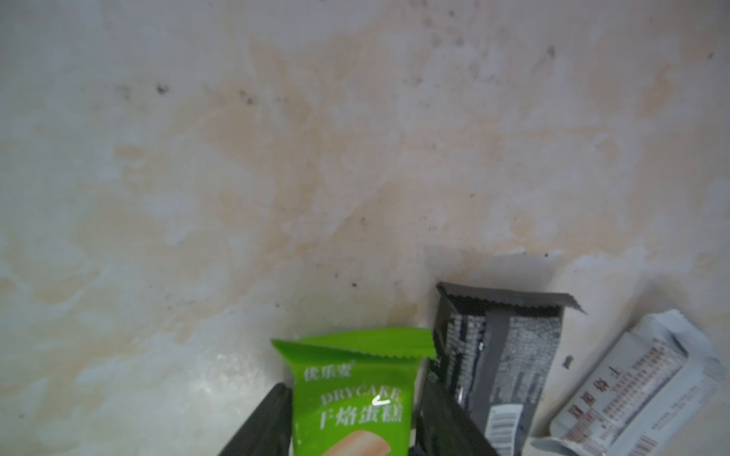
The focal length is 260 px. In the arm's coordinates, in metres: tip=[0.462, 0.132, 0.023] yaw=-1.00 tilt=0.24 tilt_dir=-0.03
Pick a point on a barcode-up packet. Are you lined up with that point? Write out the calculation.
Barcode-up packet: pixel (660, 372)
Spot straight below the gripper: (361, 384)
Gap right in the picture ~ 0.129 m
Gap up in the picture ~ -0.007 m (as if seen from straight overhead; perspective puts the point's pixel above the landing spot)
Picture right, in the arm's axes = (cos(yaw), sin(yaw)) = (cos(-1.00), sin(-1.00)) = (0.540, -0.841)
Picture up, in the arm's axes = (-sin(yaw), cos(yaw)) = (0.841, 0.540)
Move = gap right * picture right + gap up * picture up = 0.129 * (0.540, -0.841) + (-0.007) * (0.841, 0.540) = (0.064, -0.112) m
Target = tip + move = (0.462, 0.132) + (0.064, -0.112) = (0.526, 0.020) m
Length of the move = sqrt(0.064**2 + (-0.112)**2) = 0.129 m
Lined up (within 0.02 m)? 0.129 >= 0.02, so no
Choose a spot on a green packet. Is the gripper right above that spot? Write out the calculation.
Green packet: pixel (353, 371)
Spot straight below the gripper: (361, 384)
Gap right in the picture ~ -0.004 m
Gap up in the picture ~ 0.012 m
Picture right, in the arm's axes = (cos(yaw), sin(yaw)) = (cos(-1.00), sin(-1.00)) = (0.540, -0.841)
Picture up, in the arm's axes = (-sin(yaw), cos(yaw)) = (0.841, 0.540)
Move = gap right * picture right + gap up * picture up = -0.004 * (0.540, -0.841) + 0.012 * (0.841, 0.540) = (0.008, 0.010) m
Target = tip + move = (0.462, 0.132) + (0.008, 0.010) = (0.470, 0.142) m
Length of the move = sqrt(0.008**2 + 0.010**2) = 0.013 m
Lined up (within 0.02 m)? 0.013 < 0.02, so yes
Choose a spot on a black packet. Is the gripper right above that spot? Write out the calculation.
Black packet: pixel (495, 328)
Spot straight below the gripper: (361, 384)
Gap right in the picture ~ 0.044 m
Gap up in the picture ~ 0.023 m
Picture right, in the arm's axes = (cos(yaw), sin(yaw)) = (cos(-1.00), sin(-1.00)) = (0.540, -0.841)
Picture up, in the arm's axes = (-sin(yaw), cos(yaw)) = (0.841, 0.540)
Move = gap right * picture right + gap up * picture up = 0.044 * (0.540, -0.841) + 0.023 * (0.841, 0.540) = (0.043, -0.025) m
Target = tip + move = (0.462, 0.132) + (0.043, -0.025) = (0.505, 0.107) m
Length of the move = sqrt(0.043**2 + (-0.025)**2) = 0.050 m
Lined up (within 0.02 m)? 0.050 >= 0.02, so no
